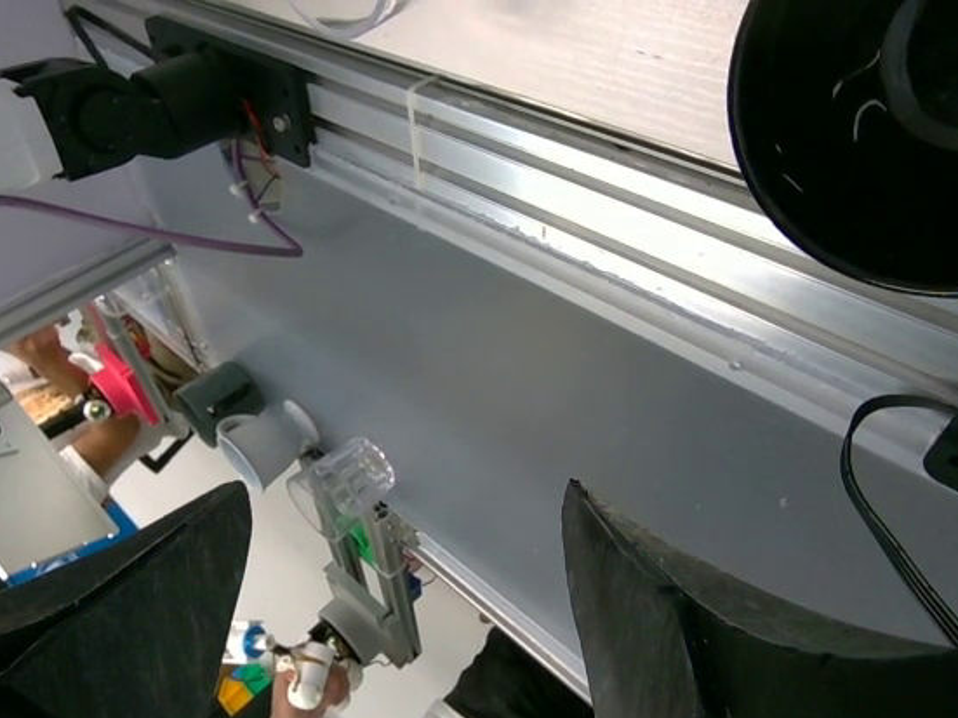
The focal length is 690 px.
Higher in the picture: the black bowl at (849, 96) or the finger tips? The black bowl at (849, 96).
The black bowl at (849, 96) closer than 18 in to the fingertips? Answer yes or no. Yes.
